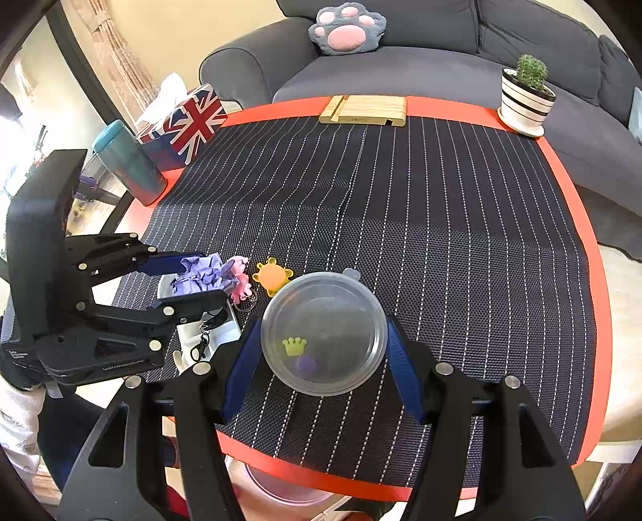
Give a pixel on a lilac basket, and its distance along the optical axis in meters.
Not in view
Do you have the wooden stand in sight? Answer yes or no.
Yes
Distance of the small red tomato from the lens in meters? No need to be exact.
Not in this picture
